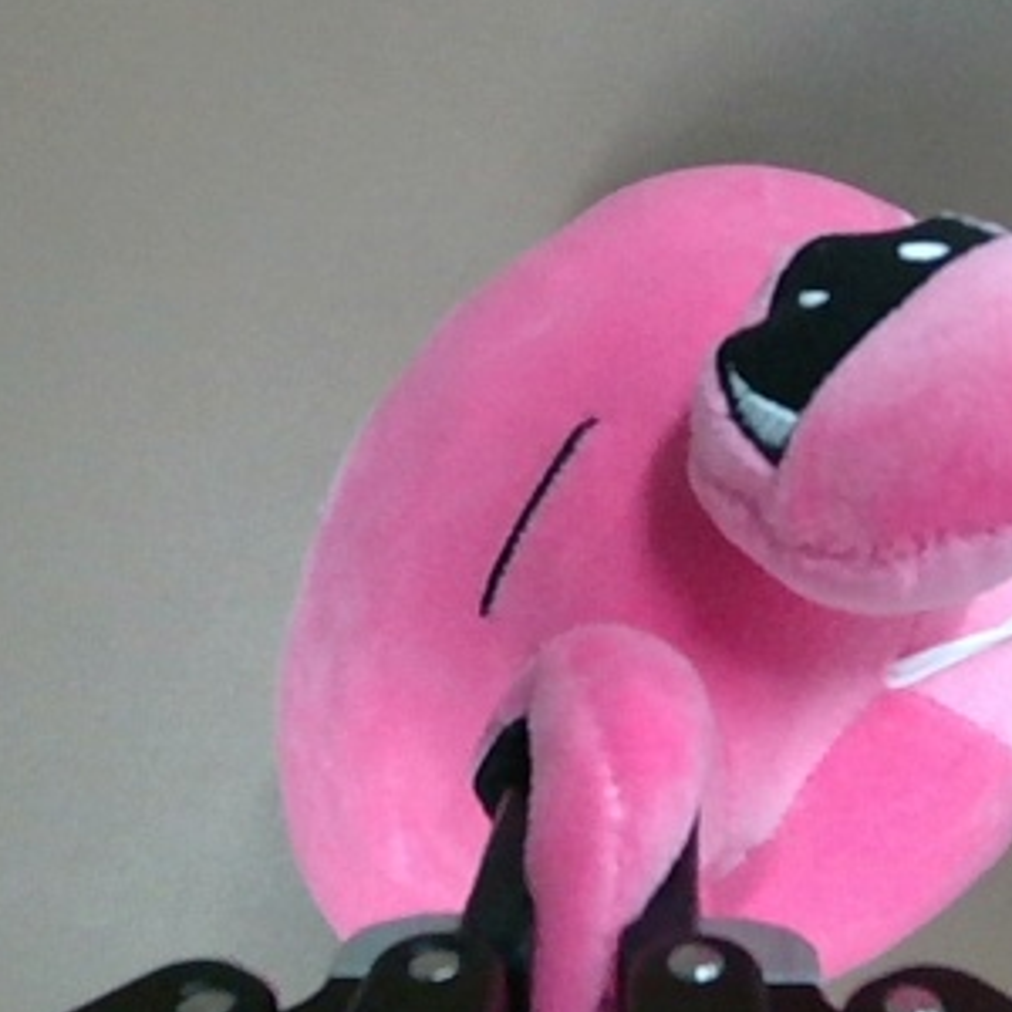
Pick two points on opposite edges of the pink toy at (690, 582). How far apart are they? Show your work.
True span: about 13.4 cm
Edges: (452, 315), (964, 888)
Span in pixels = sqrt((964 - 452)^2 + (888 - 315)^2) = 768 px
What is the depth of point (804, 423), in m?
0.146
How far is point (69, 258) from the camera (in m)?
0.402
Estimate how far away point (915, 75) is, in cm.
41.5
